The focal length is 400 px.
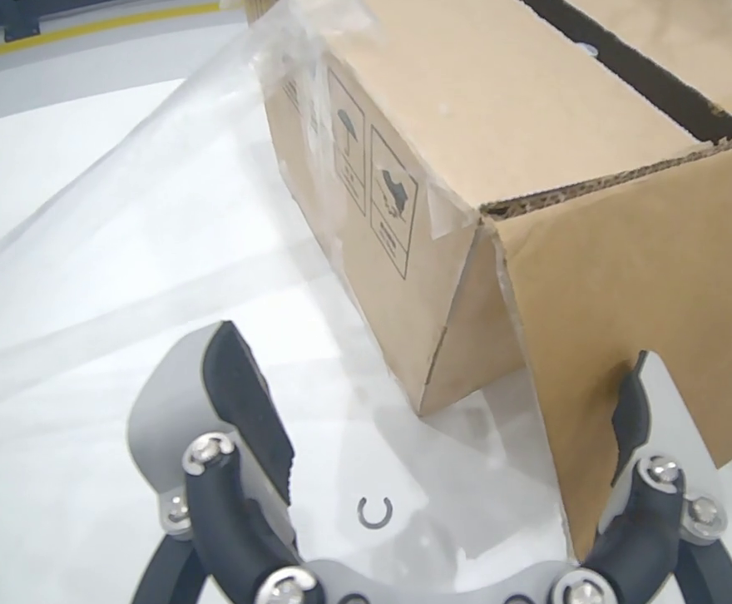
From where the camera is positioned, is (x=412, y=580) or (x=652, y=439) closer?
(x=652, y=439)

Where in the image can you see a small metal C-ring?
(374,512)

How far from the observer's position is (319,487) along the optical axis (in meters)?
0.217

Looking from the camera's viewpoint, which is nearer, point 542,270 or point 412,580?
point 542,270

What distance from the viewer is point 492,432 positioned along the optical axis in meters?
0.230

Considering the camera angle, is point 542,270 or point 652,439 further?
point 542,270

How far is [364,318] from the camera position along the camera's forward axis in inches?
10.25

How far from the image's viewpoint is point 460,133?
127 mm

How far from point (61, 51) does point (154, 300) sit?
6.540 feet

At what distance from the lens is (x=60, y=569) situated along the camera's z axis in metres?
0.198

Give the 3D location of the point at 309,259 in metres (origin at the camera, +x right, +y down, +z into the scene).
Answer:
(-0.041, -0.031, 0.307)

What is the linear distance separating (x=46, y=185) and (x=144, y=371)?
0.198m

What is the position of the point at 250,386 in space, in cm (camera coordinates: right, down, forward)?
(-3.0, 2.2, 10.8)

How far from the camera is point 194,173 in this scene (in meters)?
0.357

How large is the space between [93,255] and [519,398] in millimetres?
310

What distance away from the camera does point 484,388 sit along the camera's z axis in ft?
0.807

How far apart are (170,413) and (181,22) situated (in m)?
2.252

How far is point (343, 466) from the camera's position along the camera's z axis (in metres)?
0.222
